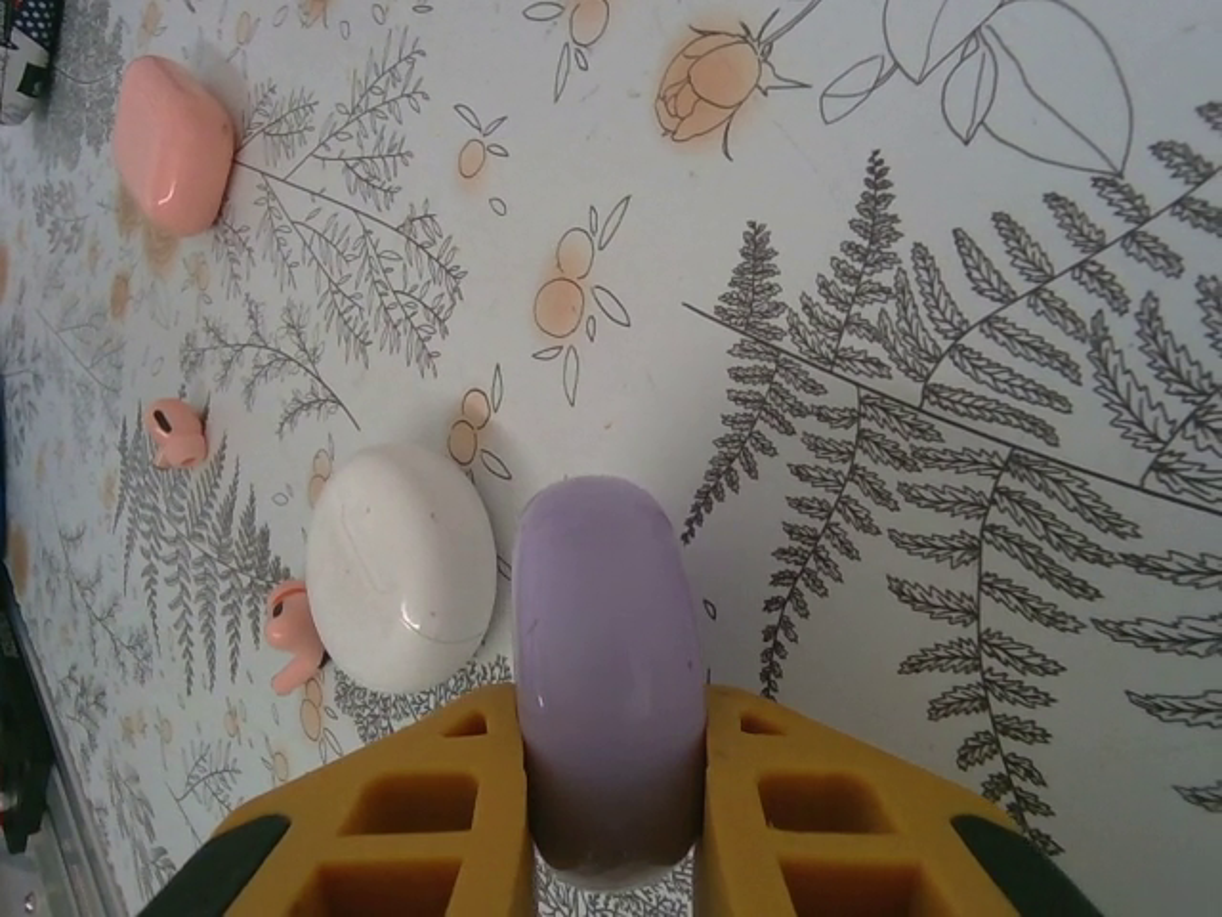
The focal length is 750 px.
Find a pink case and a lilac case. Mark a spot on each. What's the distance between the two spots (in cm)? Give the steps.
Pink case: at (172, 144), depth ≈ 21.8 cm
Lilac case: at (602, 621), depth ≈ 7.6 cm
Gap in the image plane ≈ 16.7 cm
Depth gap = 21.8 - 7.6 = 14.2 cm
Total distance = √(gap in the image plane² + depth gap²) = √(16.7² + 14.2²) = 21.9 cm
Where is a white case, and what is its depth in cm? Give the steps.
Pixel: (401, 566)
Opposite edges: (400, 444), (400, 694)
Size in the image = 694 - 444 = 250 px
True size ≈ 4.8 cm
Distance = focal length · true size / size in the image = 750 · 4.8 / 250 = 14.4 cm
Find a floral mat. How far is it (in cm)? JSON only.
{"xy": [993, 287], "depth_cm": 9.0}
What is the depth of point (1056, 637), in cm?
8.5
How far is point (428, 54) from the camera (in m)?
0.166
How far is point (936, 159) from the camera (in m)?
0.094
